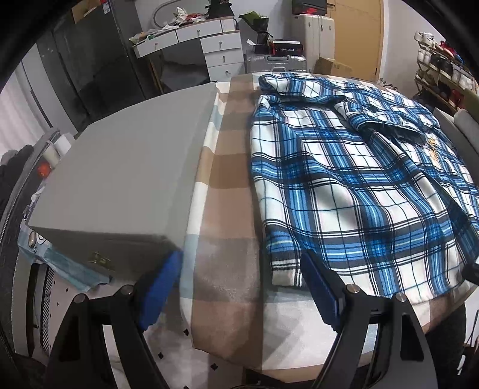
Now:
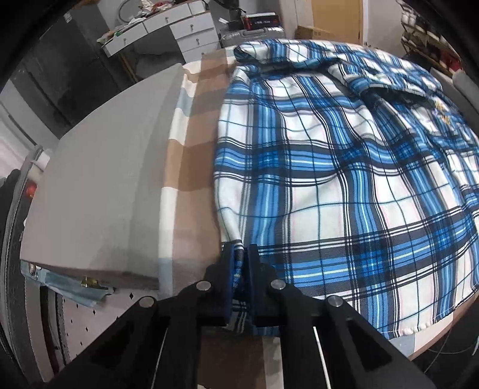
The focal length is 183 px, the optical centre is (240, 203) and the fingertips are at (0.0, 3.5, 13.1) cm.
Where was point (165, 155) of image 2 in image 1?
[199, 158]
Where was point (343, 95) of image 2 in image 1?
[344, 128]
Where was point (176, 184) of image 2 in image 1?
[208, 182]
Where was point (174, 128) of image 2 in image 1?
[208, 138]
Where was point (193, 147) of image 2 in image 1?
[224, 155]
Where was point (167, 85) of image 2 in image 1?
[204, 101]
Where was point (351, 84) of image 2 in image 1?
[351, 119]
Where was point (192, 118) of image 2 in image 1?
[222, 132]
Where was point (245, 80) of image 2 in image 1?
[268, 107]
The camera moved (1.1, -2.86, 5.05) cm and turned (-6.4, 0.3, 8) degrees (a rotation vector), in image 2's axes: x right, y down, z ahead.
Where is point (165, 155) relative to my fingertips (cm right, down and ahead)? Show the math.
Same point in image 1: (199, 158)
Lens distortion: too large to triangulate
Estimated depth ≈ 16.7 cm
Right of the camera ≈ -7.5 cm
Down from the camera ≈ -4.8 cm
Offset = (right, down, depth) - fingertips = (-7.5, -4.8, 16.7) - (0.0, 3.5, 13.1) = (-7.5, -8.3, 3.6) cm
Between the fingers? no
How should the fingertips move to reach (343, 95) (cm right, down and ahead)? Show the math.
Same point in image 1: (344, 128)
Lens distortion: too large to triangulate
Estimated depth ≈ 18.0 cm
Right of the camera ≈ 13.4 cm
Down from the camera ≈ -14.2 cm
Offset = (right, down, depth) - fingertips = (13.4, -14.2, 18.0) - (0.0, 3.5, 13.1) = (13.4, -17.7, 4.9) cm
Between the fingers? no
